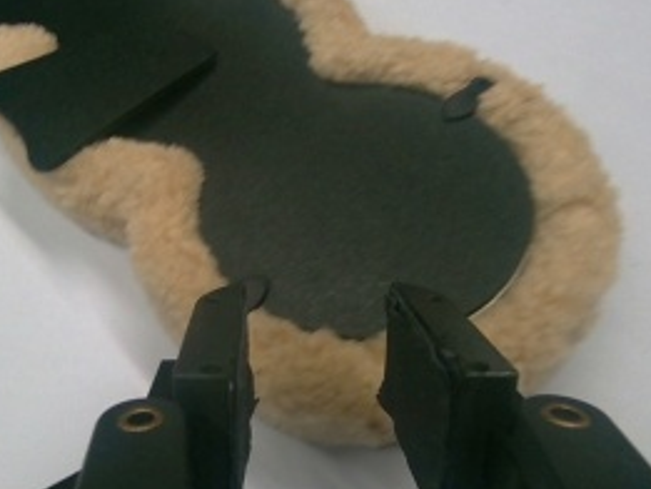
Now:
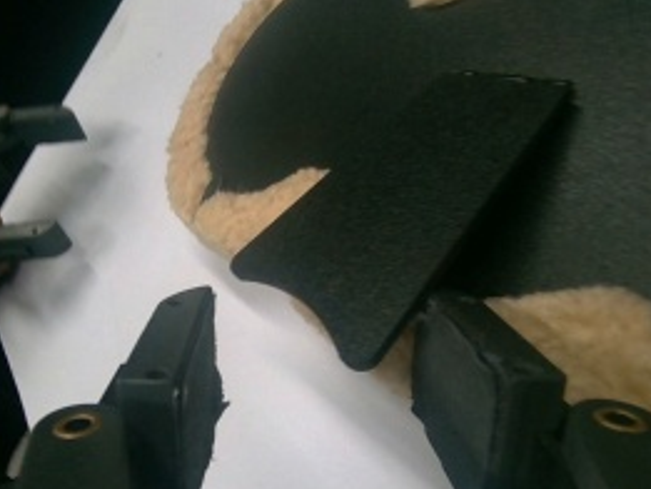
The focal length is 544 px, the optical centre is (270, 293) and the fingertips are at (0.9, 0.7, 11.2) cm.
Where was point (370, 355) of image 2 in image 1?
[49, 163]
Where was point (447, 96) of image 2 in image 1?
[150, 28]
